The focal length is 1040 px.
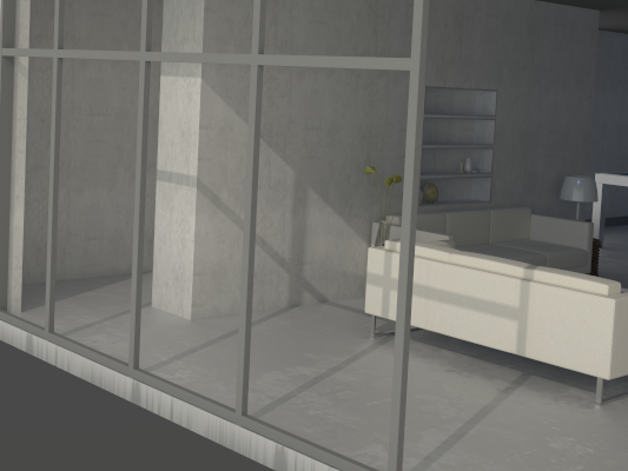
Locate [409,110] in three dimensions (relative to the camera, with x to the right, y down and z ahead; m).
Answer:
(0.38, -0.50, 4.12)

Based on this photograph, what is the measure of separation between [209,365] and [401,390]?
6.84ft

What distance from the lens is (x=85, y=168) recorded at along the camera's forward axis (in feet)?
27.4

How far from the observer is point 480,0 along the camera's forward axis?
8.72 meters

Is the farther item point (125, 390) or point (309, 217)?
point (309, 217)

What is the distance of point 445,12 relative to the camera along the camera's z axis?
27.7ft

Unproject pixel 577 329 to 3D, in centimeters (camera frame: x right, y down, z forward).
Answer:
(144, 51, 569)

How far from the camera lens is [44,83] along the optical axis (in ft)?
26.2

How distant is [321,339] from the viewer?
22.4 ft

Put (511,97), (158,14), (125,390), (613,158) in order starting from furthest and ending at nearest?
(613,158)
(511,97)
(158,14)
(125,390)

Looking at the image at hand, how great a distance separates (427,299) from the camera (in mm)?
6524

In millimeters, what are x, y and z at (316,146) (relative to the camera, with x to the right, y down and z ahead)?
(18, -660, 7726)

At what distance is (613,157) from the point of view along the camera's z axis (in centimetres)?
1331

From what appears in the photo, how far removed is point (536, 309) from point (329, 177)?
2.43 meters

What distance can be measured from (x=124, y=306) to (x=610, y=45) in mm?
7993

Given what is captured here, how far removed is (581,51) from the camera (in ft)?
32.1

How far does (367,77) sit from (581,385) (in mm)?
3071

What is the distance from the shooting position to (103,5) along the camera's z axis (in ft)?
27.0

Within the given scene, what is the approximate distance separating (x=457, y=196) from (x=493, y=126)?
27.1 inches

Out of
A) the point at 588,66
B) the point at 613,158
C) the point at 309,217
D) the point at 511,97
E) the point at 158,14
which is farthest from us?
the point at 613,158

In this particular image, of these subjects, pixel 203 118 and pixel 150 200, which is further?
pixel 150 200

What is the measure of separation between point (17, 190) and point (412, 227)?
3730 millimetres

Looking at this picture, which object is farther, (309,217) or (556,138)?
(556,138)
